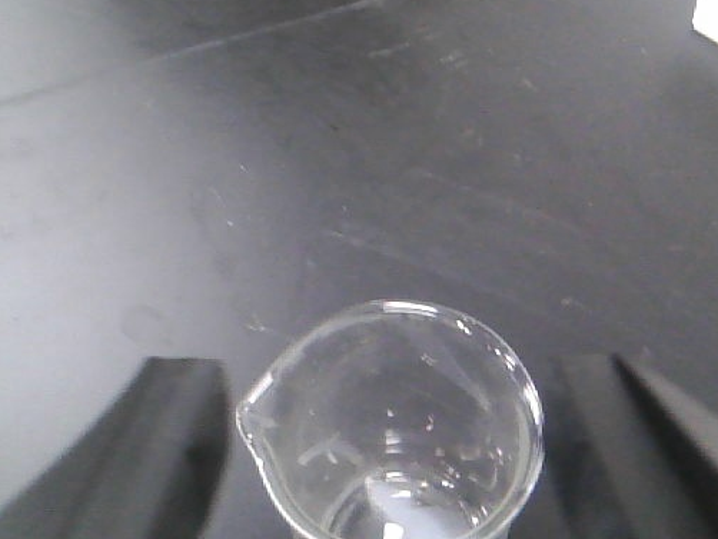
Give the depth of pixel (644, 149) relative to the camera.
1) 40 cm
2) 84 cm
1) 40 cm
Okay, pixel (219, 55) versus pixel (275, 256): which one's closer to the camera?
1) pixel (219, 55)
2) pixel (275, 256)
2) pixel (275, 256)
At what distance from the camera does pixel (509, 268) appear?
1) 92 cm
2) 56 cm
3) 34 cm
3) 34 cm
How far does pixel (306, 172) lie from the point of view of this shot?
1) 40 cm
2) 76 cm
1) 40 cm
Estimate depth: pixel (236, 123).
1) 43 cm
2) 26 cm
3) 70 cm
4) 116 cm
1) 43 cm
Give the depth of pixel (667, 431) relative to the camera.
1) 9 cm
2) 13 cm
1) 9 cm
